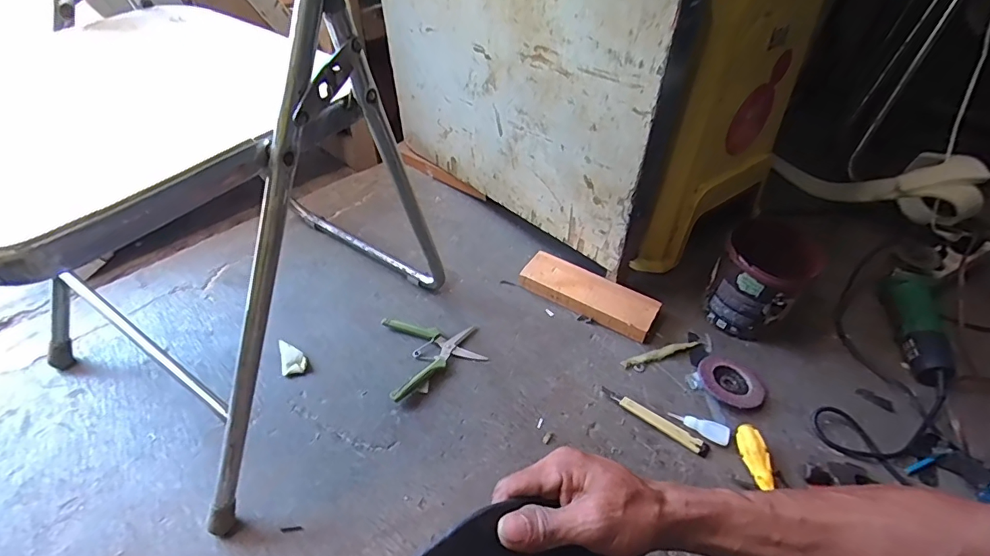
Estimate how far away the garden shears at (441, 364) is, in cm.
76.5
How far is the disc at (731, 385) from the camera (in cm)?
74.4
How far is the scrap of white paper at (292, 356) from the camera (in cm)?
76.1
